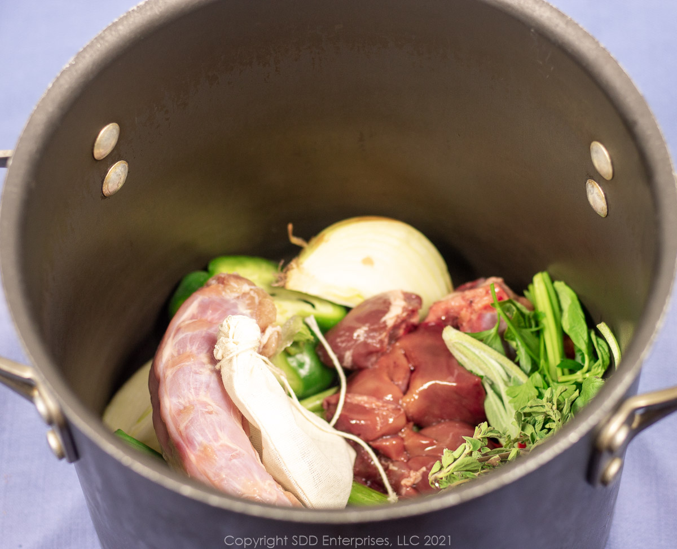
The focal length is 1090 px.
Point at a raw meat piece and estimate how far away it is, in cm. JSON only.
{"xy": [205, 395], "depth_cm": 48.5}
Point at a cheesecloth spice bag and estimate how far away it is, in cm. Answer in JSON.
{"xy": [283, 422], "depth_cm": 48.4}
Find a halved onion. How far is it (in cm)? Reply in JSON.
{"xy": [369, 262], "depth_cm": 59.2}
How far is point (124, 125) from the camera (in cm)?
49.5
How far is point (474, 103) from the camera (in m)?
0.53
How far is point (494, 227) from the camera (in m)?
0.58
